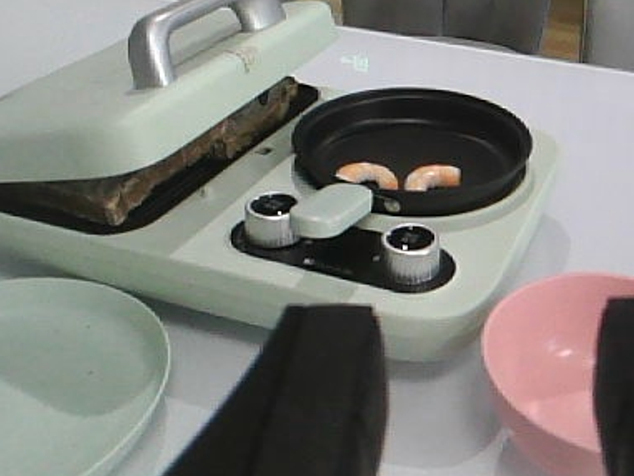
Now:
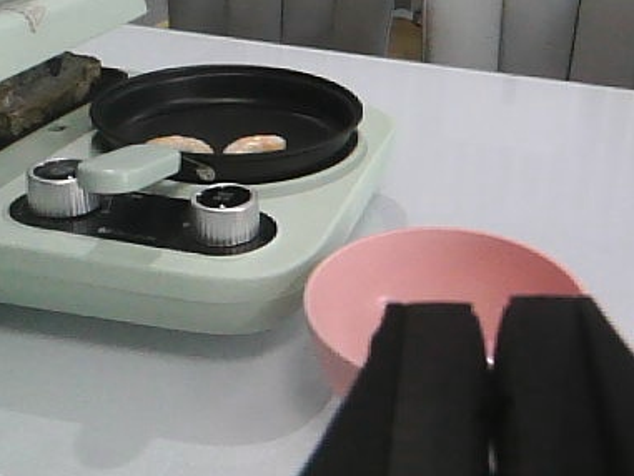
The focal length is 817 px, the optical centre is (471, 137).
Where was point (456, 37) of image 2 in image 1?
[617, 27]
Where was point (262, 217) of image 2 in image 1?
[442, 254]
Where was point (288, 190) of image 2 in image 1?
[465, 224]
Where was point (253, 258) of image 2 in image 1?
[436, 298]
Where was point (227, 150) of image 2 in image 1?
[409, 181]
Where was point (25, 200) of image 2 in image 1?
[243, 228]
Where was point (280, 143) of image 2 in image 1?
[456, 176]
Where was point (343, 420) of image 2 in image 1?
on the gripper
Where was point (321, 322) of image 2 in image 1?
[496, 366]
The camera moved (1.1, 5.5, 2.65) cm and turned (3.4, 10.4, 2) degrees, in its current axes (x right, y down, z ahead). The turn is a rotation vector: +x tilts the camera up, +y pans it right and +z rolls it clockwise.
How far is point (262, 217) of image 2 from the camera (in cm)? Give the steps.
Same point in image 1: (442, 254)
Lens distortion: small
Without the rotation = (442, 254) rotated by (-3.4, -10.4, -2) degrees = (295, 311)
Disparity in y = 311 - 217 = 94 px
Pixels from centre = 311 - 137 = 174 px
Depth = (focal length · move down - pixels from centre · move ahead) / disparity = (817 · 5.5 - 174 · 2.65) / 94 = (4493.5 - 461.1) / 94 = 4032.4 / 94 = 42.9 cm
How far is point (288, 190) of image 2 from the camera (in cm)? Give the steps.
Same point in image 1: (465, 224)
Lens distortion: small
Without the rotation = (465, 224) rotated by (-3.4, -10.4, -2) degrees = (318, 278)
Disparity in y = 278 - 190 = 88 px
Pixels from centre = 278 - 137 = 141 px
Depth = (focal length · move down - pixels from centre · move ahead) / disparity = (817 · 5.5 - 141 · 2.65) / 88 = (4493.5 - 373.65) / 88 = 4119.85 / 88 = 46.8 cm
